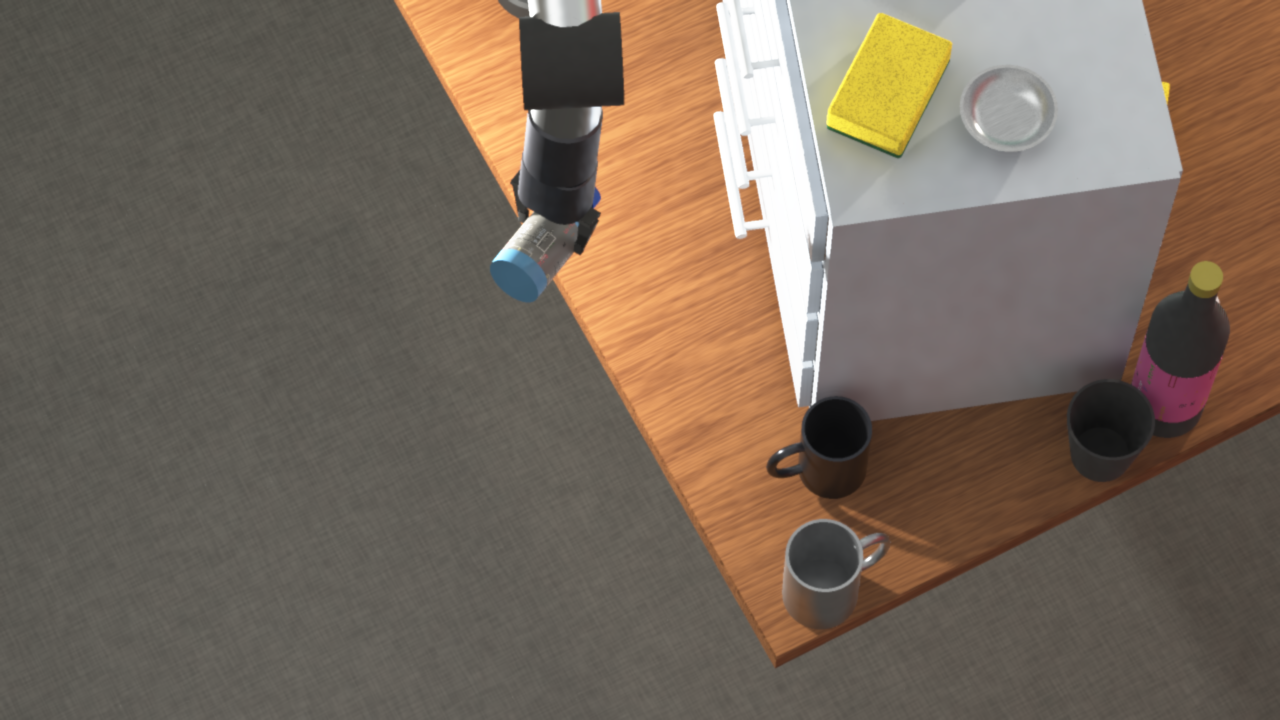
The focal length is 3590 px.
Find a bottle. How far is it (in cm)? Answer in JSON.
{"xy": [535, 256], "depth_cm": 322.7}
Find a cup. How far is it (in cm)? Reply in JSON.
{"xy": [1108, 428], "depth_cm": 358.1}
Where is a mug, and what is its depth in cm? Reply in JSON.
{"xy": [826, 571], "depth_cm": 352.3}
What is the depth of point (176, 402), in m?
4.564
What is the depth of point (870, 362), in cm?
345.4
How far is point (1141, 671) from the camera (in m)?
4.412
